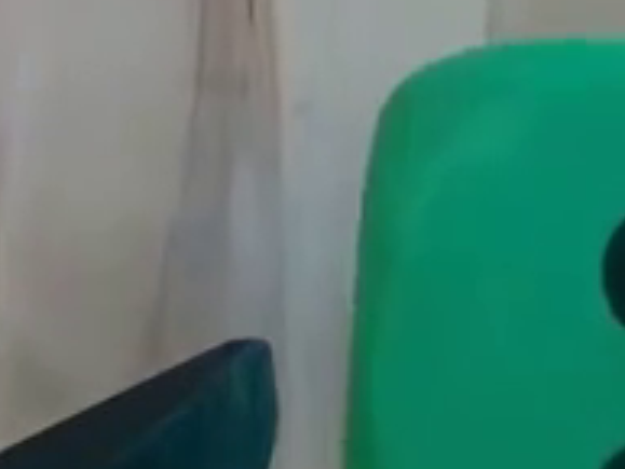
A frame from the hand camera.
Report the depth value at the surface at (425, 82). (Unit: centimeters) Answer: It's roughly 12.6 cm from the lens.
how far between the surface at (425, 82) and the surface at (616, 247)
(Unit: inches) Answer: The distance is about 1.2 in.
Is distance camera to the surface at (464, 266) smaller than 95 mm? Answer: no
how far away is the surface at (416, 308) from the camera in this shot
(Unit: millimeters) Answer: Roughly 121 mm from the viewpoint.
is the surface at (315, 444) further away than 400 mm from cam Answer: no
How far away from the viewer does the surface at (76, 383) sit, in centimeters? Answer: About 21.3 cm.
